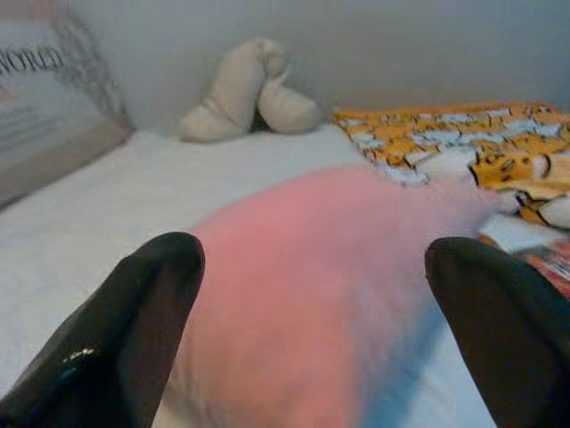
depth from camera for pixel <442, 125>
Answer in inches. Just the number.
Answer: 42.4
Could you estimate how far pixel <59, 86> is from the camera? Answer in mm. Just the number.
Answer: 929
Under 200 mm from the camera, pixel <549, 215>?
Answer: nope
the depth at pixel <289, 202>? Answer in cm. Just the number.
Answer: 31.9
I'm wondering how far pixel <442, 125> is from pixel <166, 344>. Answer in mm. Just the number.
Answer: 1148
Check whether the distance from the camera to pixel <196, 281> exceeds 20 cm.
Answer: nope
